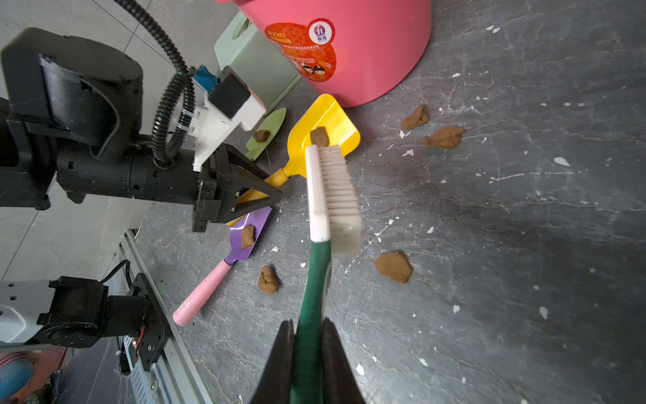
Distance of the brush near column 320, row 196 from the lens? About 12.0 centimeters.
What's the camera's distance to the spot at pixel column 263, row 319? About 28.2 centimeters.
Depth to the pink bucket near column 377, row 53, please. About 22.2 centimeters.
If you stretched a string from the pink bucket near column 377, row 53 straight to the spot at pixel column 469, row 186, how long would it be? About 14.6 centimeters.
Give me the depth of the spot at pixel column 194, row 381. About 31.4 centimeters.
Of the spot at pixel column 128, row 316 and the spot at pixel column 497, row 373, which sits deeper in the scene? The spot at pixel column 128, row 316.
Estimate the camera's range to the spot at pixel column 396, row 158. About 25.0 centimeters.
Compute the depth of the spot at pixel column 79, row 211 in camera coordinates. About 58.2 centimeters.
